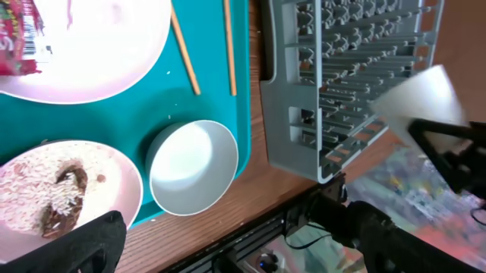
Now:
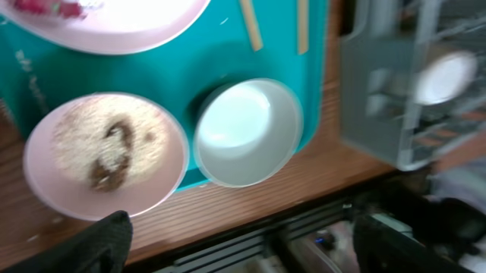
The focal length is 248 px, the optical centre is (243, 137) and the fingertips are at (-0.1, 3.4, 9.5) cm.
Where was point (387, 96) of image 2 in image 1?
[301, 126]
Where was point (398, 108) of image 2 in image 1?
[310, 134]
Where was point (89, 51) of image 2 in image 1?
[44, 102]
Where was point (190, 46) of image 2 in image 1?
[140, 94]
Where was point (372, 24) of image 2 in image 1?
[284, 73]
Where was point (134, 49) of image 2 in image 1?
[89, 99]
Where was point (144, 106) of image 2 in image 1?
[96, 149]
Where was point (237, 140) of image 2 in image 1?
[184, 173]
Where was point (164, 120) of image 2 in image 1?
[117, 160]
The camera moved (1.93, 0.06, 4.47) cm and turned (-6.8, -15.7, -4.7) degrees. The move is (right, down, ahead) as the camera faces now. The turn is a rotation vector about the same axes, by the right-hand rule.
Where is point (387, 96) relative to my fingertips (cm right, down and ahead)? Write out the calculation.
Same point in image 1: (301, 126)
Lens distortion: small
Corrected for the turn = (301, 126) rotated by (6.8, 15.7, 4.7) degrees = (383, 102)
Disparity in y = 102 - 96 = 6 px, too small to triangulate
Estimated depth ≈ 28.3 cm
Right of the camera ≈ 16.6 cm
Down from the camera ≈ -4.7 cm
From the fingertips = (right, down, depth) - fingertips = (16.6, -4.7, 28.3) - (-0.1, 3.4, 9.5) = (16.7, -8.1, 18.8) cm
Between the fingers? no
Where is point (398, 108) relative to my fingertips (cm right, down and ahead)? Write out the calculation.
Same point in image 1: (310, 134)
Lens distortion: small
Corrected for the turn = (310, 134) rotated by (6.8, 15.7, 4.7) degrees = (393, 111)
Disparity in x = 393 - 398 = -5 px, too small to triangulate
Estimated depth ≈ 27.8 cm
Right of the camera ≈ 17.5 cm
Down from the camera ≈ -3.4 cm
From the fingertips = (right, down, depth) - fingertips = (17.5, -3.4, 27.8) - (-0.1, 3.4, 9.5) = (17.6, -6.8, 18.3) cm
Between the fingers? no
